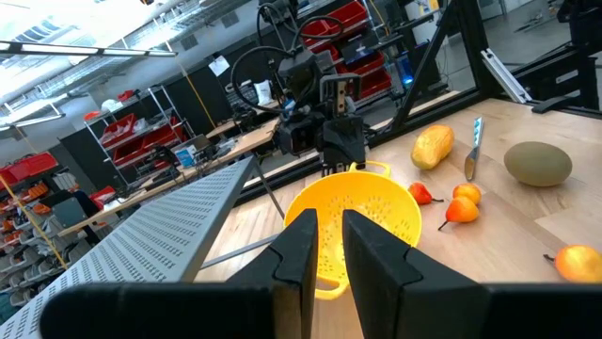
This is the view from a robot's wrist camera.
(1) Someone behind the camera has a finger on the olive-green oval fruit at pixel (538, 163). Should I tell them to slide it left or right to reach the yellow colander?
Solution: left
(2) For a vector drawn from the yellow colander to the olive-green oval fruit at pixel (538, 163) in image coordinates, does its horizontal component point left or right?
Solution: right
